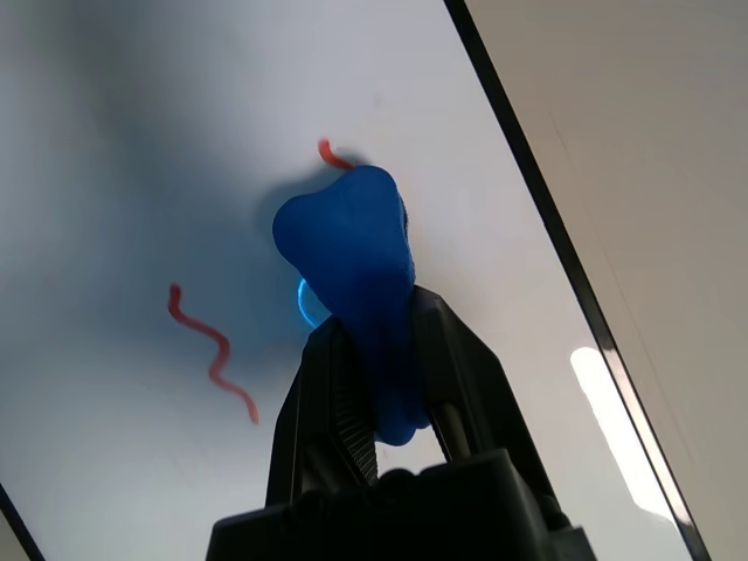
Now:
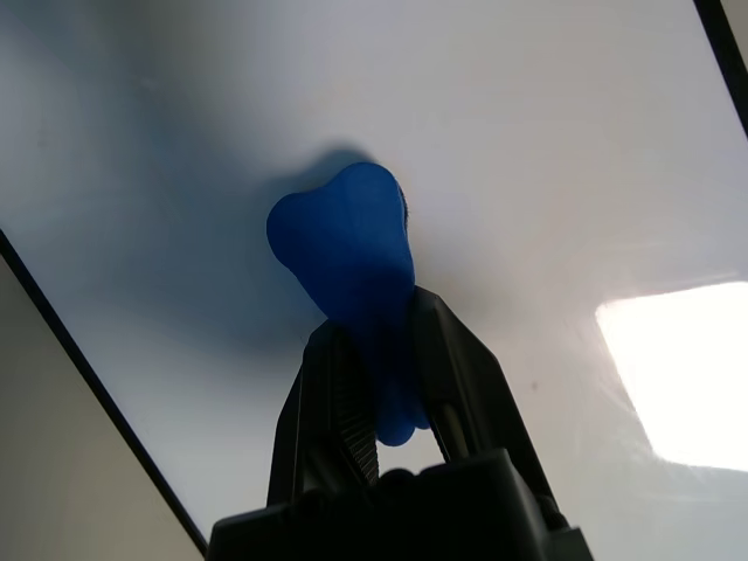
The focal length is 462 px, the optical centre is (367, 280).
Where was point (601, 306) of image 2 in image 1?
hidden
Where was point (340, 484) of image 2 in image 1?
on the gripper
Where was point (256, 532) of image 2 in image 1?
on the gripper
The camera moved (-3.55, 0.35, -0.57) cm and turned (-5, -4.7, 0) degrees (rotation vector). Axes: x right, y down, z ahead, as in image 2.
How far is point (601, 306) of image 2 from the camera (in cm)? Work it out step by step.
Same point in image 1: hidden, so can't triangulate
Estimated depth ≈ 14.4 cm
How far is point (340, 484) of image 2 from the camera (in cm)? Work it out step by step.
Same point in image 1: it moves with the camera, so can't triangulate
Estimated depth ≈ 9.1 cm
